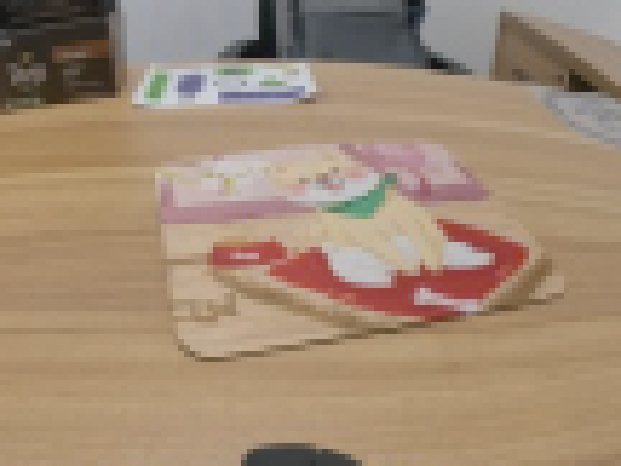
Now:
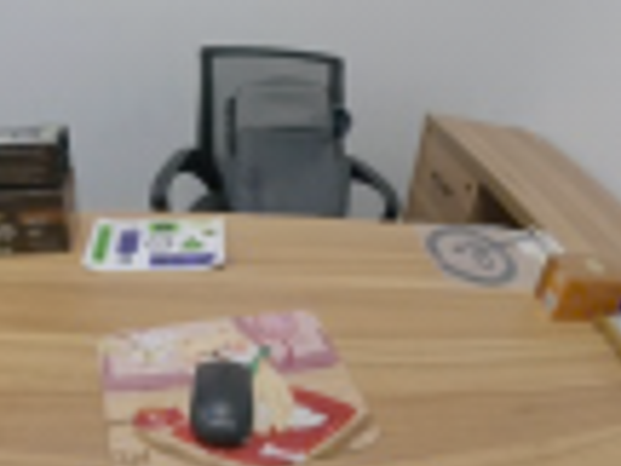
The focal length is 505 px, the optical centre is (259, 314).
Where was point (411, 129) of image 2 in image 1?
[483, 34]
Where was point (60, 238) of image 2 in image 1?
[105, 79]
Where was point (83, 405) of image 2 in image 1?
[130, 245]
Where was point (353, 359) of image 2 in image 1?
[505, 195]
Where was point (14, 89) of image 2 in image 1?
hidden
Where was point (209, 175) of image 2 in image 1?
hidden
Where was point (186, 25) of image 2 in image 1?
out of view
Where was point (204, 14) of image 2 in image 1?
out of view
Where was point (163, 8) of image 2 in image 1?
out of view
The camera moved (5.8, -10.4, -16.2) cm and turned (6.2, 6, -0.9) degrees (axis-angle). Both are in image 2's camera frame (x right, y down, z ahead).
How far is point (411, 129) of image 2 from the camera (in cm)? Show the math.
Same point in image 1: (483, 34)
Lens distortion: too large to triangulate
Depth by eye ≈ 180.3 cm
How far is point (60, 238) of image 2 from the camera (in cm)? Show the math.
Same point in image 1: (105, 79)
Lens distortion: too large to triangulate
Depth by eye ≈ 66.6 cm
